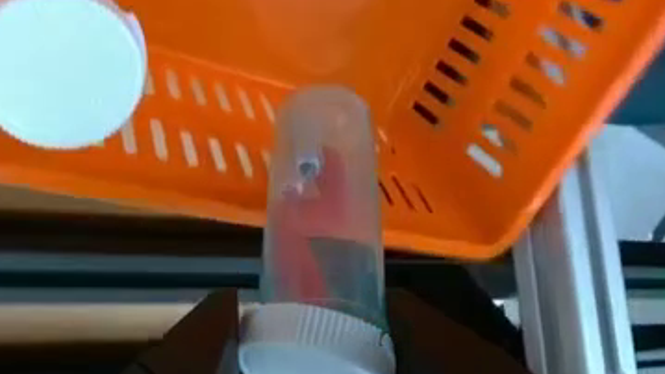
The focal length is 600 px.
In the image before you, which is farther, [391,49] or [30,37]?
[391,49]

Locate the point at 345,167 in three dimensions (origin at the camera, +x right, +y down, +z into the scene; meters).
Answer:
(0.002, -0.004, 0.118)

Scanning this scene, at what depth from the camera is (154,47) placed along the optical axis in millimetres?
154

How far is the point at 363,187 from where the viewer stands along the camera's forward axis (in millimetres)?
117

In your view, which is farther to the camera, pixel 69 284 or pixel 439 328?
pixel 69 284

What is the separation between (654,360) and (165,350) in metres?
0.34

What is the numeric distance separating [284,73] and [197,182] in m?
0.06

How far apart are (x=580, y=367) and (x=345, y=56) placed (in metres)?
0.11

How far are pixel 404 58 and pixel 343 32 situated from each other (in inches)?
0.93

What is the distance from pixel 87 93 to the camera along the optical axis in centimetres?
8.9

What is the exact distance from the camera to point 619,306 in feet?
0.58

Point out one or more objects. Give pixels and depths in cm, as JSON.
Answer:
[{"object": "white screw cap", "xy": [317, 361], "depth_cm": 8.9}]

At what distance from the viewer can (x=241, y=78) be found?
0.552 feet

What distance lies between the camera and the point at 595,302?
176 mm

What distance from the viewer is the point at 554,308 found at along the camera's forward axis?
0.585ft

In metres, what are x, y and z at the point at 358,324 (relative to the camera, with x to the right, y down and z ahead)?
(0.004, 0.021, 0.092)

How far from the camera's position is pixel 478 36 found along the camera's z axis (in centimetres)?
18.5

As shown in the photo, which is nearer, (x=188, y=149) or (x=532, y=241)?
(x=188, y=149)
